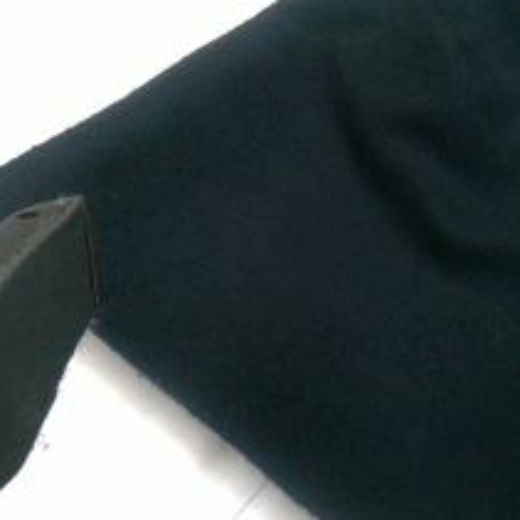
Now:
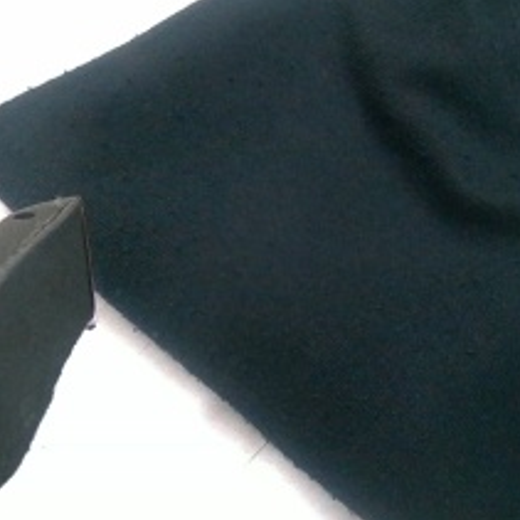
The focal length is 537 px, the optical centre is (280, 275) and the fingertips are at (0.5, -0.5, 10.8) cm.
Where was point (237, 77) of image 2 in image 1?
[230, 127]
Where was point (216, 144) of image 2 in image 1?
[211, 193]
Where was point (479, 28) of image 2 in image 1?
[457, 73]
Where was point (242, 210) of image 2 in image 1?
[238, 257]
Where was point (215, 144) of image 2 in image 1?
[211, 193]
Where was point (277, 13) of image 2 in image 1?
[266, 62]
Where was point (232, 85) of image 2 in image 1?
[226, 135]
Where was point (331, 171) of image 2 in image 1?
[322, 216]
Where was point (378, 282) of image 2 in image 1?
[368, 324]
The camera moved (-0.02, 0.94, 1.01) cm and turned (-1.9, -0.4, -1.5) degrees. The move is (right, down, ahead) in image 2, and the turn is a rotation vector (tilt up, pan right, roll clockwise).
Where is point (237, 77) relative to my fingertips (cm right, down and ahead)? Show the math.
In image 1: (230, 127)
Lens distortion: small
Without the rotation = (230, 127) rotated by (1.9, 0.4, 1.5) degrees = (237, 107)
Shift in y = 107 - 77 = 30 px
Pixels from centre = 107 - 275 = -168 px
Depth = (focal length · move down - pixels from centre · move ahead) / shift = (537 · 0.94 - (-168) · 1.01) / 30 = (504.78 - (-169.68)) / 30 = 674.46 / 30 = 22.5 cm
Right of the camera = (x - centre x) · depth / focal length = (237 - 280) · 22.5 / 537 = -1.8 cm
Down from the camera = (y - centre y) · depth / focal length = (77 - 275) · 22.5 / 537 = -8.3 cm
Offset = (right, down, depth) - fingertips = (-1.8, -8.3, 22.5) - (0.5, -0.5, 10.8) = (-2.3, -7.8, 11.7) cm
Is that point where the fingertips would close? no
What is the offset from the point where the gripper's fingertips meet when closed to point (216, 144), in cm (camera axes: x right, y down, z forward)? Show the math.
In image 1: (211, 193)
Lens distortion: small
Without the rotation = (211, 193) rotated by (1.9, 0.4, 1.5) degrees = (217, 173)
Shift in y = 173 - 144 = 29 px
Pixels from centre = 173 - 275 = -102 px
Depth = (focal length · move down - pixels from centre · move ahead) / shift = (537 · 0.94 - (-102) · 1.01) / 29 = (504.78 - (-103.02)) / 29 = 607.8 / 29 = 21.0 cm
Right of the camera = (x - centre x) · depth / focal length = (216 - 280) · 21.0 / 537 = -2.5 cm
Down from the camera = (y - centre y) · depth / focal length = (144 - 275) · 21.0 / 537 = -5.1 cm
Offset = (right, down, depth) - fingertips = (-2.5, -5.1, 21.0) - (0.5, -0.5, 10.8) = (-3.0, -4.6, 10.2) cm
Is that point where the fingertips would close? no
